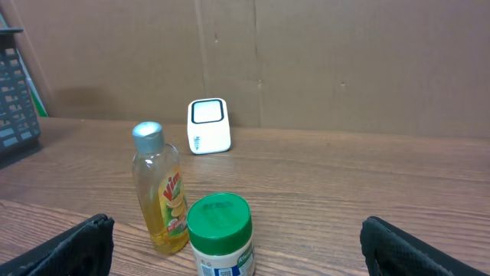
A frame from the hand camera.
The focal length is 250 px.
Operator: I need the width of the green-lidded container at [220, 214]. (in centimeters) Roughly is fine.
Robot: 6 cm.
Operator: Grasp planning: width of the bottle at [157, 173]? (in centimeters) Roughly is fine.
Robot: 5 cm.
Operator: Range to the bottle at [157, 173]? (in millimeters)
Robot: 271 mm.
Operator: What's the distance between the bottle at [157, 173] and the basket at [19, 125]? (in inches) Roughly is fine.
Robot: 20 in.
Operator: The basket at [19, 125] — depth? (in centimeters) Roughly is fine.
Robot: 57 cm.
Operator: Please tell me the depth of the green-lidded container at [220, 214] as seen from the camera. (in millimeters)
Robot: 251 mm.
